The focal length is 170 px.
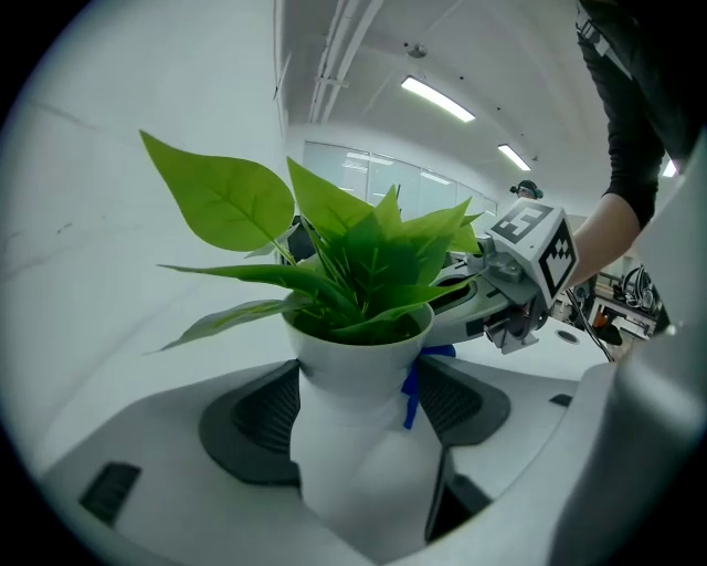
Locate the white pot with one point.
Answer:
[355, 442]

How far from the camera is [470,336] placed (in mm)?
131

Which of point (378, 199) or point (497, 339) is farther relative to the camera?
point (378, 199)

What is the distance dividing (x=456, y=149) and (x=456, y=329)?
3990 mm

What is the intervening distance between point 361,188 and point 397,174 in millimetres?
664

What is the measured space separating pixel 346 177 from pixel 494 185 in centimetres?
376.2

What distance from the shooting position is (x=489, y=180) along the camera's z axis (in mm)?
2973

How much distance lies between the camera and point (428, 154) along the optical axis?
2362 millimetres

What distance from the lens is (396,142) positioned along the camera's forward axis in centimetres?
216.2

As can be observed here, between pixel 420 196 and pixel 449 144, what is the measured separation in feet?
4.437

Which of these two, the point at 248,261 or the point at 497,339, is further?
the point at 248,261

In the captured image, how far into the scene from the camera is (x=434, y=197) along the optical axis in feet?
8.623

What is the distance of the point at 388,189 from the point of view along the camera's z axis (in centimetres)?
236.6

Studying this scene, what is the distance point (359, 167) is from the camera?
2145 mm

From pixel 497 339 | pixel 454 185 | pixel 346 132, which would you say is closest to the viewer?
pixel 497 339

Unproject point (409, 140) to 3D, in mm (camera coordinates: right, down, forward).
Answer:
(877, -2326, 2203)

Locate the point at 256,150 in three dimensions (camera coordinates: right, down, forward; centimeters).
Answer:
(-58.2, -77.3, 74.9)

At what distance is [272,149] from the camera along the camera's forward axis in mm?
1104
